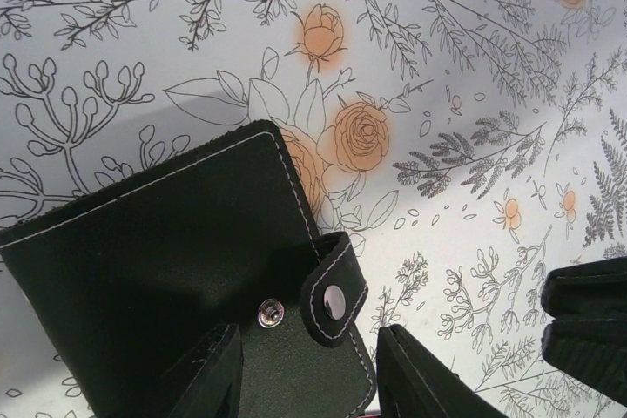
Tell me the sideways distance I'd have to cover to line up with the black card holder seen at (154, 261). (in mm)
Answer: 39 mm left, roughly.
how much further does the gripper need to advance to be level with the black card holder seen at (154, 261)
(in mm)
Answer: 7 mm ahead.
